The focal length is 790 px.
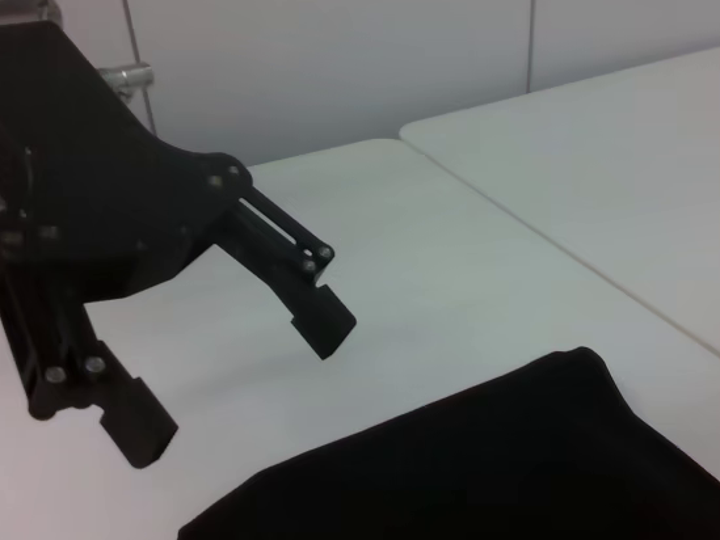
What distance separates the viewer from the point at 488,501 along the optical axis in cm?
36.4

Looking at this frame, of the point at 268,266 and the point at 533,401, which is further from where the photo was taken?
the point at 533,401

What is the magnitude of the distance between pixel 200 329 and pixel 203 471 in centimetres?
12.7

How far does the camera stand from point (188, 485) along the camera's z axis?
0.394 meters

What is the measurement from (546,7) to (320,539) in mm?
665

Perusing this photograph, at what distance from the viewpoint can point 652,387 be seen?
1.418ft

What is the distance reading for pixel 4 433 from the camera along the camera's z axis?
44.0cm

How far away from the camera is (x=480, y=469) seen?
0.380 meters

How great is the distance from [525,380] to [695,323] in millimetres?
127

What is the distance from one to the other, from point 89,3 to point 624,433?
0.552 meters

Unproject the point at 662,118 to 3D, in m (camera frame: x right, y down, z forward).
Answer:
(0.295, -0.148, 0.768)

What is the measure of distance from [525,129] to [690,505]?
0.479 meters

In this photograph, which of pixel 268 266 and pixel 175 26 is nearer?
pixel 268 266

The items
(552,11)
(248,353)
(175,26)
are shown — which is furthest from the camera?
(552,11)

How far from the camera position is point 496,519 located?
35.5cm

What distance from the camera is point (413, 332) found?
492 millimetres

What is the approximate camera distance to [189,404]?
1.468ft

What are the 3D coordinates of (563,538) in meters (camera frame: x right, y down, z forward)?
(0.088, 0.116, 0.345)

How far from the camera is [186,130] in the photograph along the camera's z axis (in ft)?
2.511

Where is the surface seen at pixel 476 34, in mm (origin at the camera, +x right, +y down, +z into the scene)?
(122, -246, 825)

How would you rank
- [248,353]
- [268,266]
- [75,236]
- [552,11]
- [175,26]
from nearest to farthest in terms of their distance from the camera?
1. [75,236]
2. [268,266]
3. [248,353]
4. [175,26]
5. [552,11]

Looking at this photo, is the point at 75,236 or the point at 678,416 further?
the point at 678,416

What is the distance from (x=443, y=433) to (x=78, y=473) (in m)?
0.184
